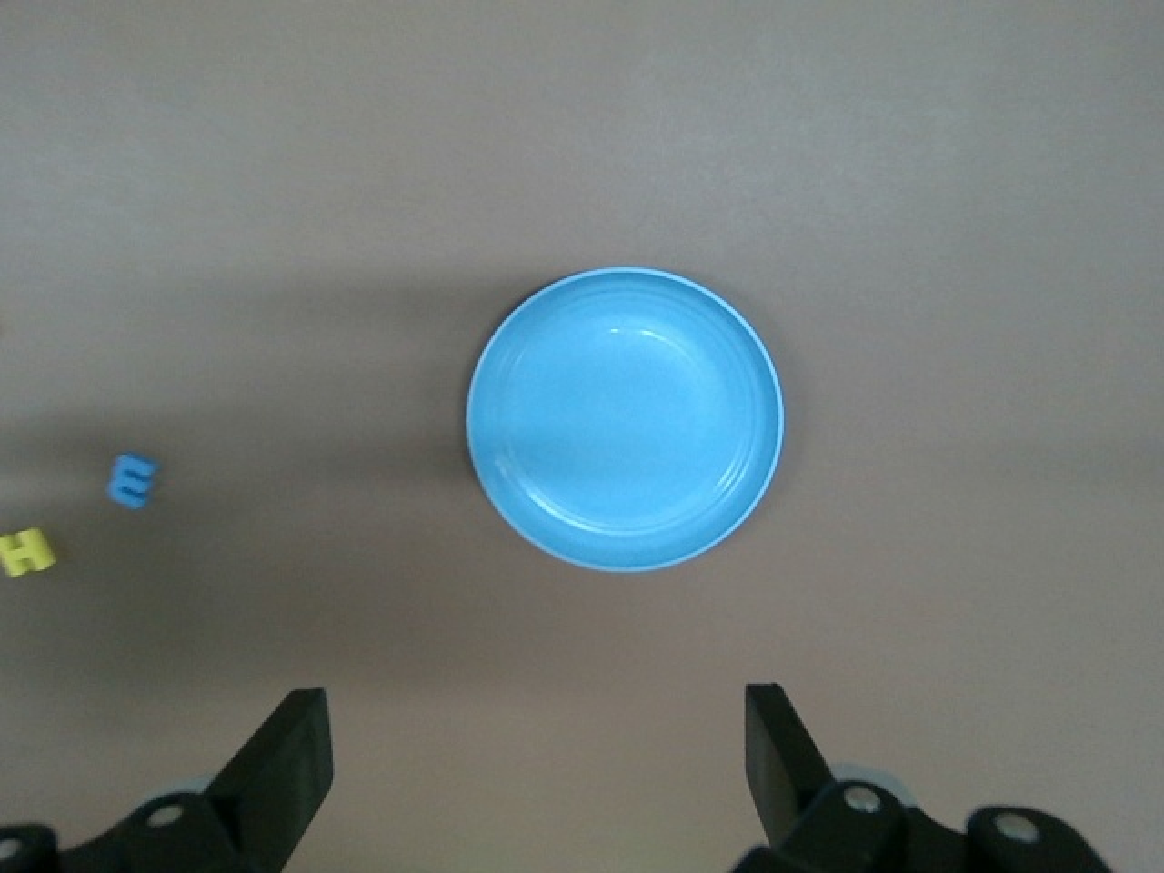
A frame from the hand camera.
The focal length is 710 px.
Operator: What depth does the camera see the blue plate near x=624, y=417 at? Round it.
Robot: 18in
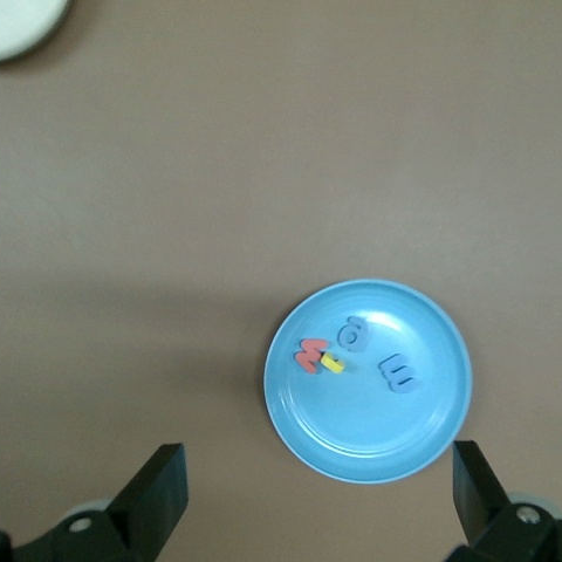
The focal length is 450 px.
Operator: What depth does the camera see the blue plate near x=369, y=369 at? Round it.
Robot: 18in
